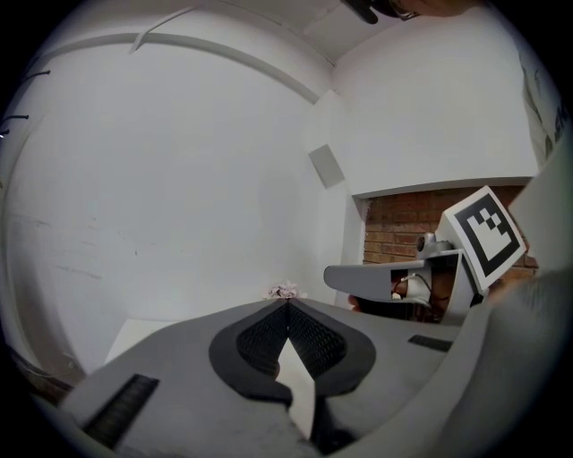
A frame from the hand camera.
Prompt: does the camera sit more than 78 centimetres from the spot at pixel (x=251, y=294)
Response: No.

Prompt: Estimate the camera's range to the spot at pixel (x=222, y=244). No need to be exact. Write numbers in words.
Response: Fifty-two centimetres.

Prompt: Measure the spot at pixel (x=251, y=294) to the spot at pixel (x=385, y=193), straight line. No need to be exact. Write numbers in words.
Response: Eighty-six centimetres.

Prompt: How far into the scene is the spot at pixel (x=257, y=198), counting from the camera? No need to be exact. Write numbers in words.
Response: Sixty centimetres.

